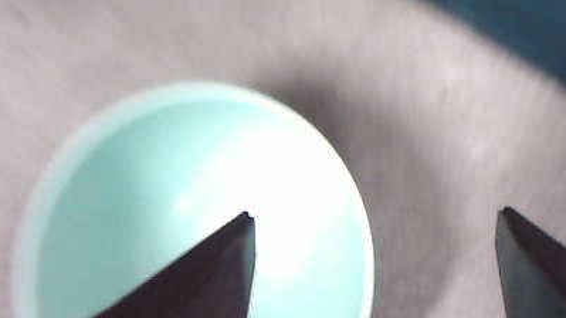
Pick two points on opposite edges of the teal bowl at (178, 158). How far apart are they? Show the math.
Physical span ≈ 11.1 cm
Edges: (39, 185), (370, 303)
Span in the image = sqrt((370 - 39)^2 + (303 - 185)^2) = 351 px
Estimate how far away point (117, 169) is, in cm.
22.2
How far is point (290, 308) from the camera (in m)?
0.247
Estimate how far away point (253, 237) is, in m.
0.121
